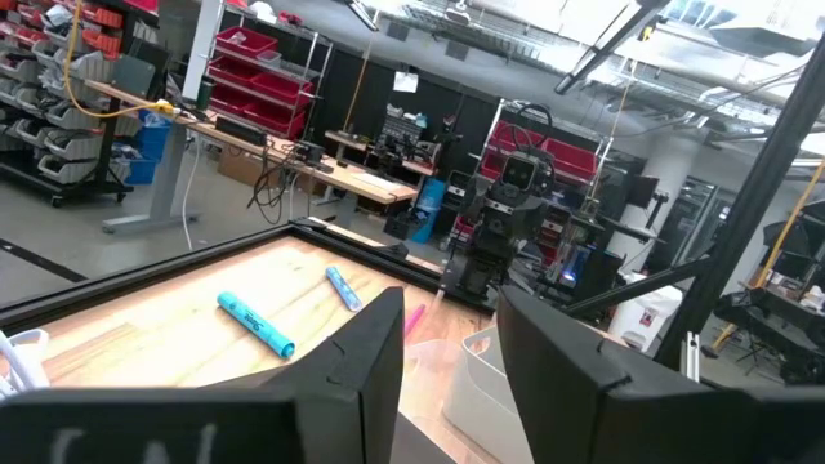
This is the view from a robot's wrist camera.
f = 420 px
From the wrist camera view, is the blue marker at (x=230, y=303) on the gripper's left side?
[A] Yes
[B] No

A

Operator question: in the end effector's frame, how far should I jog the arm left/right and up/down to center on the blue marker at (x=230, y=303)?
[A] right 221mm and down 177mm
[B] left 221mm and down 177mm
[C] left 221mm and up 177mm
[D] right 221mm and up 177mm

B

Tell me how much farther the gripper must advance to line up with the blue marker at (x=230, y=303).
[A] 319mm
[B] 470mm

A

